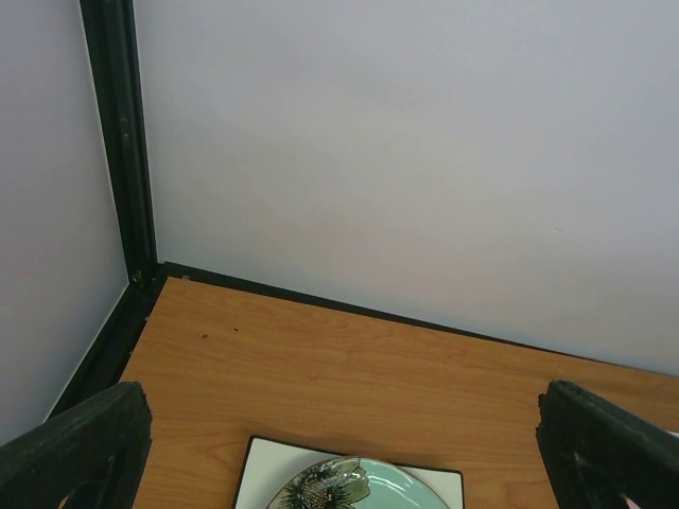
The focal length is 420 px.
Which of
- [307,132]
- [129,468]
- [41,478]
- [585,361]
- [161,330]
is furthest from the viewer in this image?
[585,361]

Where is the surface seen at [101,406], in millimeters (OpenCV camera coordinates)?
(-44, 29, 78)

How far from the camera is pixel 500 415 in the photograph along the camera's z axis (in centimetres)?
49.9

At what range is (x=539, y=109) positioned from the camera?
14.55 inches

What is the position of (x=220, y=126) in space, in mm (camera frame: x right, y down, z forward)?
(-116, -129, 414)

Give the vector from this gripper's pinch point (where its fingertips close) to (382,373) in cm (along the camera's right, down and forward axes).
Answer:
(5.5, 10.8, 40.5)

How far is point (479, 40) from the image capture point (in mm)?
336

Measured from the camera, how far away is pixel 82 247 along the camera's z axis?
0.42 m

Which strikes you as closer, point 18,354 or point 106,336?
point 18,354

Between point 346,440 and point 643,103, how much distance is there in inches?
16.60

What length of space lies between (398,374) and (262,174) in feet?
0.94

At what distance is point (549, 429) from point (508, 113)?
0.35 meters

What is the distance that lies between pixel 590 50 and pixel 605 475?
1.209ft

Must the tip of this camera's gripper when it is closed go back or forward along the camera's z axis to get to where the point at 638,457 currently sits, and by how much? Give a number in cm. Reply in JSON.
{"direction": "back", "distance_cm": 3.2}

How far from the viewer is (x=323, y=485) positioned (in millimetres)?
373

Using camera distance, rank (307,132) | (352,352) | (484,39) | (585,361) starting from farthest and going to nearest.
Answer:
(585,361) > (352,352) > (307,132) > (484,39)

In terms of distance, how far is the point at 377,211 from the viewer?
1.535 feet

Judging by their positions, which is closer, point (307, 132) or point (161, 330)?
point (307, 132)

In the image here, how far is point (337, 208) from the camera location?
1.542ft

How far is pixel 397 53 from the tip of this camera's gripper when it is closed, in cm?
33.1

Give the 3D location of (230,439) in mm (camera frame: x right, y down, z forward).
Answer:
(-104, 181, 406)

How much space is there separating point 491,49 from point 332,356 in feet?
1.18

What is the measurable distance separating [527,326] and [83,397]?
0.56 metres

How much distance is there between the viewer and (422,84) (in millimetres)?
365

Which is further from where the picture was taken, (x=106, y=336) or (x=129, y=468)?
(x=106, y=336)

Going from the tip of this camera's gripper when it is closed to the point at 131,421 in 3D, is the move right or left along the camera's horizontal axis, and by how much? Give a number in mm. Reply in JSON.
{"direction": "left", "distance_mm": 45}

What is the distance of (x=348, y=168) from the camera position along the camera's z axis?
43.3 centimetres
